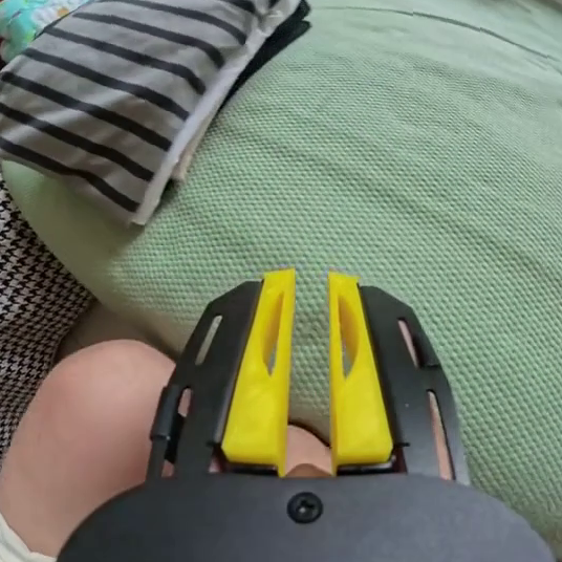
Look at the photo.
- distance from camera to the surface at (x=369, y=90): 30.0 centimetres.
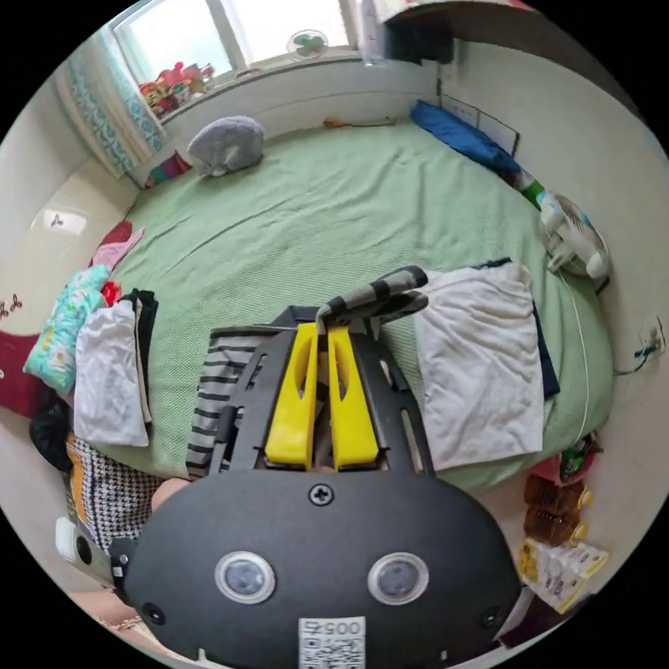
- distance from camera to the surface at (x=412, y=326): 35.8 centimetres.
